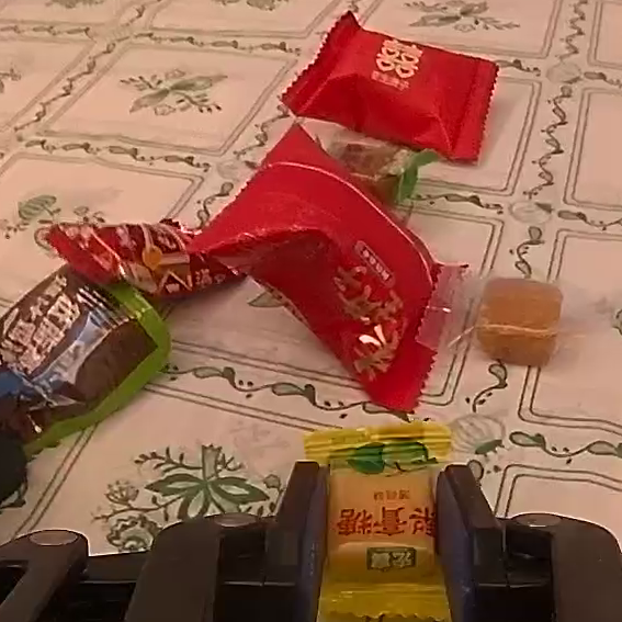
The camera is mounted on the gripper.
<question>Up or down in the image: which way must the red bag at column 422, row 95 move to reach the small brown candy at column 520, row 314?</question>
<answer>down</answer>
<question>In which direction, left or right, would the red bag at column 422, row 95 need to slide to be horizontally centred in this wrist-camera image?</question>
<answer>left</answer>
<question>Relative to the red bag at column 422, row 95, tell me if the small brown candy at column 520, row 314 is right or left in the image.</question>
<answer>right</answer>
<question>Is the small brown candy at column 520, row 314 too broad to fit between fingers with a 1.6in opening? Yes or no?</question>
<answer>no</answer>
